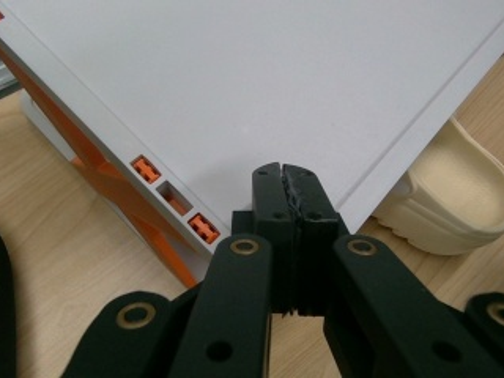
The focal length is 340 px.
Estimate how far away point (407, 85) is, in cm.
14.2
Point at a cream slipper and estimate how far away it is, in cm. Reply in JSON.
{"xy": [448, 208], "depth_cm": 24.5}
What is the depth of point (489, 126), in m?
0.368
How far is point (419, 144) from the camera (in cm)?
13.0
